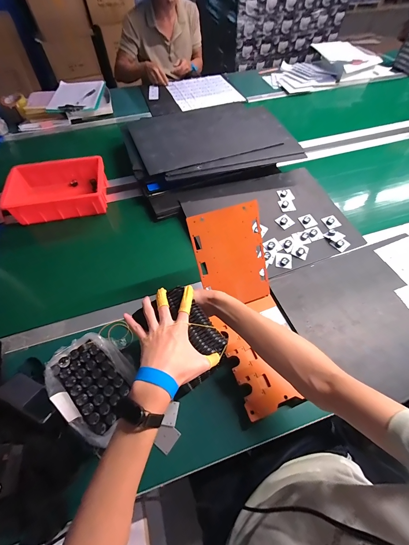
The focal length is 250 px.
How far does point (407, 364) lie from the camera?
1.792ft

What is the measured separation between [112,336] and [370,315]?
24.92 inches

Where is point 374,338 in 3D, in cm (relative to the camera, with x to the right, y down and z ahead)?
(39.8, 15.4, 58.1)

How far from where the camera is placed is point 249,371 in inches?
20.94

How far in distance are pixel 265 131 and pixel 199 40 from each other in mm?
952

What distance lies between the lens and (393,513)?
25.3 centimetres

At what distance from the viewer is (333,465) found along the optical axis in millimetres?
474

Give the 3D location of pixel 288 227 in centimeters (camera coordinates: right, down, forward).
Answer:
(26.3, -14.1, 77.2)

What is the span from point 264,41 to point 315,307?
2161 mm

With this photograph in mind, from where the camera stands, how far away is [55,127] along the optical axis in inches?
42.70

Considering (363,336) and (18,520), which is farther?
(363,336)

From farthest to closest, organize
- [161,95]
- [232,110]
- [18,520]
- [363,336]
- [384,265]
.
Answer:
[161,95]
[232,110]
[384,265]
[363,336]
[18,520]

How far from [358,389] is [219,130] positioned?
0.893 meters

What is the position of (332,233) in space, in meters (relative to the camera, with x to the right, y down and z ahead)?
(0.383, -0.115, 0.739)

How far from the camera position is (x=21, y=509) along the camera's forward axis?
0.421 meters

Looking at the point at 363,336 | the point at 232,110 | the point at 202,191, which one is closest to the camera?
the point at 363,336

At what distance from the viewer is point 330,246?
2.403 ft

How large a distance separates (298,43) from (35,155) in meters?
2.118

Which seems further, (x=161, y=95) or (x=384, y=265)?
(x=161, y=95)

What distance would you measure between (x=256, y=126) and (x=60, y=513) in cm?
115.3

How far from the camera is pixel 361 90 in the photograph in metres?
1.334

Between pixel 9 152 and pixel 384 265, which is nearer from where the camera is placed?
pixel 384 265

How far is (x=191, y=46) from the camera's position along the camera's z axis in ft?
4.512
